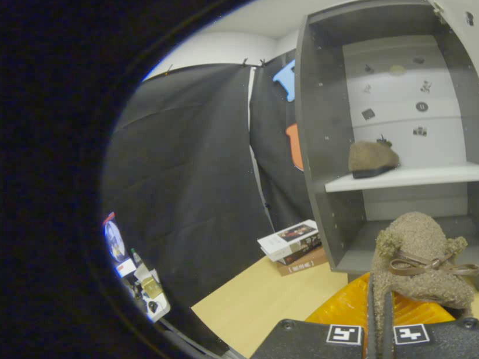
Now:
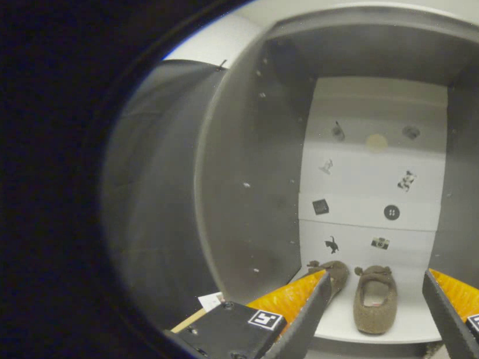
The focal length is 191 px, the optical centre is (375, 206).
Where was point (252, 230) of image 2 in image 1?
[324, 110]
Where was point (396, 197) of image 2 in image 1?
[422, 97]
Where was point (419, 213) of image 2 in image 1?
[442, 104]
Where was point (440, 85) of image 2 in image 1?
[426, 34]
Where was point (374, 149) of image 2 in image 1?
[396, 73]
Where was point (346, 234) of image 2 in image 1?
[391, 129]
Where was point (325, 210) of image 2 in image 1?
[372, 115]
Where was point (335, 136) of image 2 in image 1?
[367, 72]
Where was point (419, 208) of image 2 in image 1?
[441, 101]
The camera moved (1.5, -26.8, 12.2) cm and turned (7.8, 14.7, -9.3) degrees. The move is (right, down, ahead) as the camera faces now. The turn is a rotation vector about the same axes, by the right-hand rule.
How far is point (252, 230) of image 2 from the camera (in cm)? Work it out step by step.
In image 1: (324, 110)
Lens distortion: too large to triangulate
Estimated depth: about 25.0 cm
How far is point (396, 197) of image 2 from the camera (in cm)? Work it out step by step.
In image 1: (422, 97)
Lens distortion: too large to triangulate
Estimated depth: about 43.6 cm
